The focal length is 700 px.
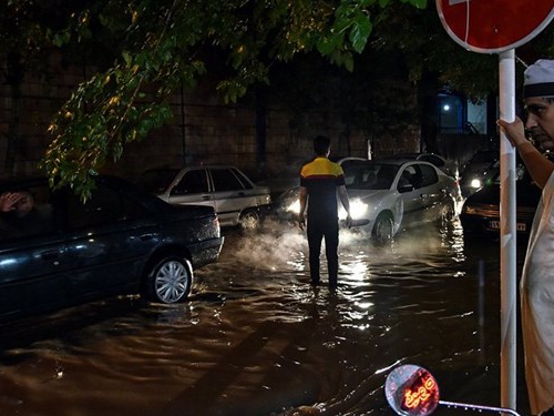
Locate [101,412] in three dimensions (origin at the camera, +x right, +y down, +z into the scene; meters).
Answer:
(-1.24, 1.43, 4.92)

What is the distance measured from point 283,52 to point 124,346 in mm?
3338

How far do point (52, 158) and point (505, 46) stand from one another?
2.37 metres

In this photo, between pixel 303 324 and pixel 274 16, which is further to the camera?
pixel 303 324

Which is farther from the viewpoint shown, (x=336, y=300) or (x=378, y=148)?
(x=378, y=148)

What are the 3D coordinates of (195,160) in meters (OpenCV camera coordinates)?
(-2.62, -1.53, 22.51)

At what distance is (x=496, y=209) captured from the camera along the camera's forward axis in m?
11.7

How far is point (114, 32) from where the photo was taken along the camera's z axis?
5.91m

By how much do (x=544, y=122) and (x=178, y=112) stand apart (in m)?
19.7

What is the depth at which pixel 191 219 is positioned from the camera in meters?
8.19

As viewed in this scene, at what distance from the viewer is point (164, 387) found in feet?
17.7

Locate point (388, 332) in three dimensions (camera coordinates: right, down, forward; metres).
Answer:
(1.09, 1.22, 6.87)

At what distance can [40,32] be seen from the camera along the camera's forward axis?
839 centimetres

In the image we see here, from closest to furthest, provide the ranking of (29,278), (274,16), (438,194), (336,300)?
1. (274,16)
2. (29,278)
3. (336,300)
4. (438,194)

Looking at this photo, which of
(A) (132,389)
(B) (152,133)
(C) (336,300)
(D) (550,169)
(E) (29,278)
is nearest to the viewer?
(D) (550,169)

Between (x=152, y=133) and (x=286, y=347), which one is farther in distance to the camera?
(x=152, y=133)

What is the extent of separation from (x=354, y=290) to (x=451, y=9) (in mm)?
5661

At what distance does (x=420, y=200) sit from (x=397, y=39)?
347 cm

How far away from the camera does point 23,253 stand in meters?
6.28

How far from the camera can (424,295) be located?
837 cm

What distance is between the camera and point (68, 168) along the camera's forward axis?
367 cm

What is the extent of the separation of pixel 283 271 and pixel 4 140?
9654 millimetres

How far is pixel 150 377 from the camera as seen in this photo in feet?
18.4
